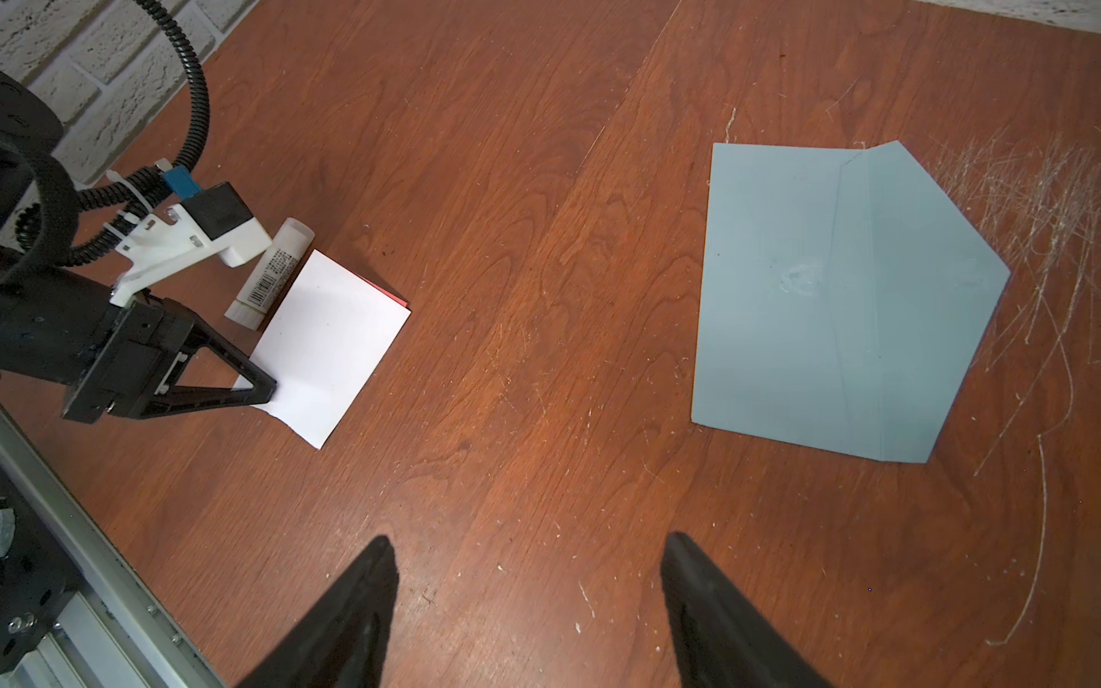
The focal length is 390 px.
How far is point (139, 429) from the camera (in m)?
0.335
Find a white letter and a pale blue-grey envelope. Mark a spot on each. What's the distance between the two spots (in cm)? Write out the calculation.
White letter: pixel (333, 340), depth ≈ 31.7 cm
Pale blue-grey envelope: pixel (835, 310), depth ≈ 26.5 cm
Difference across the image ≈ 37.1 cm
Depth difference = 31.7 − 26.5 = 5.2 cm
Distance = √(difference across the image² + depth difference²) = √(37.1² + 5.2²) = 37.5 cm
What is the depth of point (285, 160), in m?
0.408
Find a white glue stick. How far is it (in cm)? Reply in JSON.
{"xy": [271, 274], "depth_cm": 33.5}
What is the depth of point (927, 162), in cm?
28.9
